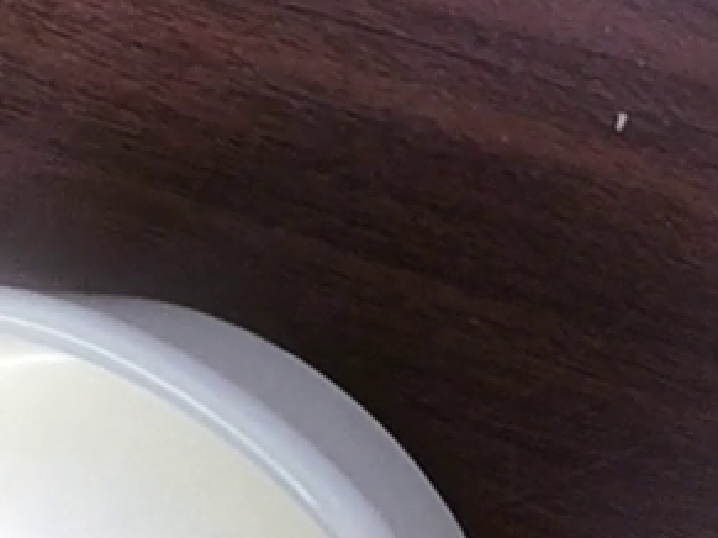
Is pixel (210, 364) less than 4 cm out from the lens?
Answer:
no
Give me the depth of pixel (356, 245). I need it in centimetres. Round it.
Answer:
Roughly 13 cm.
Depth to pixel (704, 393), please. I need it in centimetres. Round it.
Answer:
12 cm or so.
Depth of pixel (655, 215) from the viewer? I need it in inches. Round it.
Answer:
Around 5 in.
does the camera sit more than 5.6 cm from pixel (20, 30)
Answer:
yes
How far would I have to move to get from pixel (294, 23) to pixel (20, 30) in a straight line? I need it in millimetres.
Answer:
Best guess: 46 mm.
